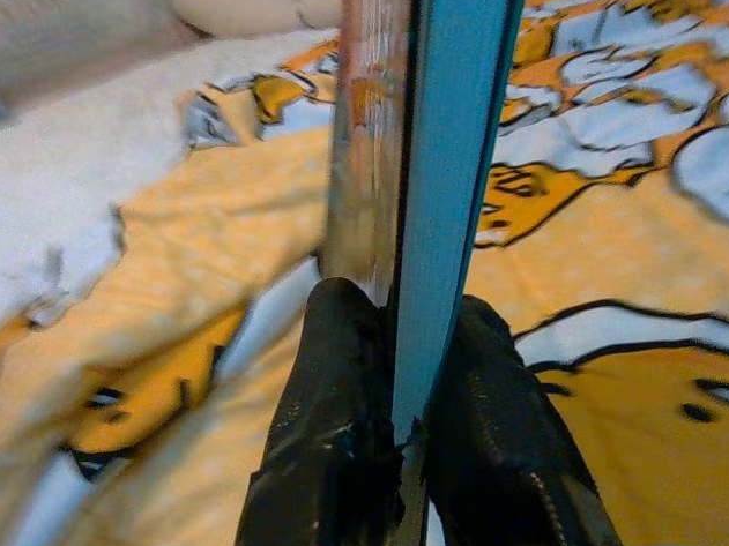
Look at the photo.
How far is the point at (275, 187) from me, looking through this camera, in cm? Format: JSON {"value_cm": 36.9}
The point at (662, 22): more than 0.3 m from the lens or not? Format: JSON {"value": true}
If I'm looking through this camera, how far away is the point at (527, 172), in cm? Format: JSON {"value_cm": 38.5}
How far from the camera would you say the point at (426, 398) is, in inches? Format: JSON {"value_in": 2.7}
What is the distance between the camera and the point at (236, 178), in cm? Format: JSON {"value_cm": 39.7}
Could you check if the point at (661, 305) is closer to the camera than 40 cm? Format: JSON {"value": true}
